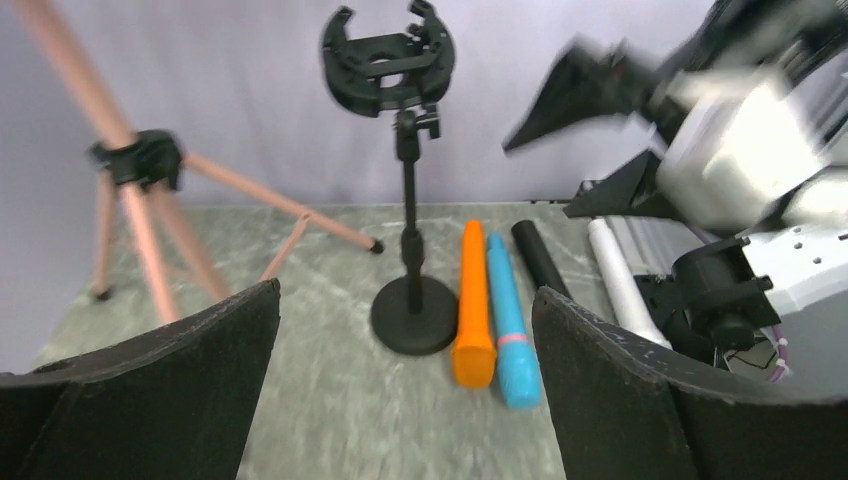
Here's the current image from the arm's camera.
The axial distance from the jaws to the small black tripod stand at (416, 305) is 180 mm.
